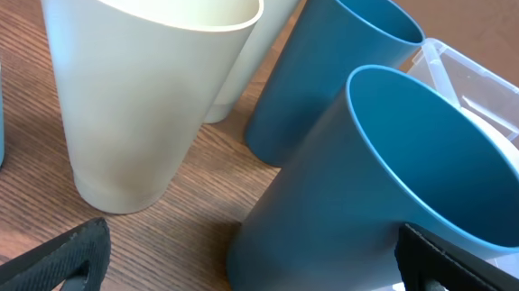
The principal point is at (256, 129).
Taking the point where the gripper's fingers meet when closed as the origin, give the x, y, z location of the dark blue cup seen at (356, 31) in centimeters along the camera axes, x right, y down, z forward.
(6.6, -9.8, 9.4)

